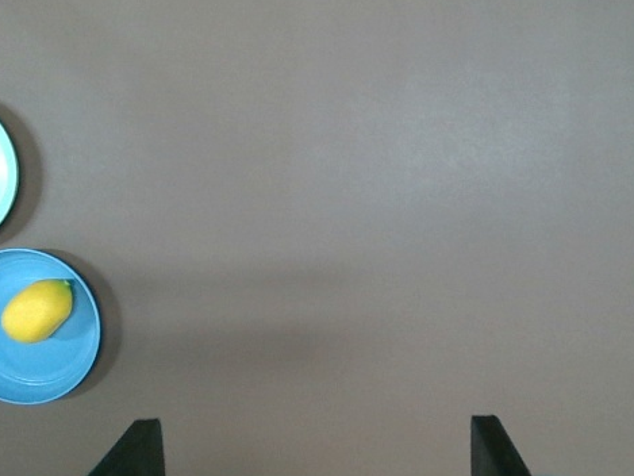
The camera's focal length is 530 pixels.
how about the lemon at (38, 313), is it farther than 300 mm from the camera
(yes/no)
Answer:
yes
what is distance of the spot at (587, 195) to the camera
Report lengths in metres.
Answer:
0.602 m, roughly.
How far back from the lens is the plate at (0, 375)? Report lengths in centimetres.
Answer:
Approximately 70.2 cm.
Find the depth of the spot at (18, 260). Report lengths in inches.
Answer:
Approximately 26.7 in.
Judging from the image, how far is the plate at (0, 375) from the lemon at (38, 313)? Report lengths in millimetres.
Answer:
approx 152 mm
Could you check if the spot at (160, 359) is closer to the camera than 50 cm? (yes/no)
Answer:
no
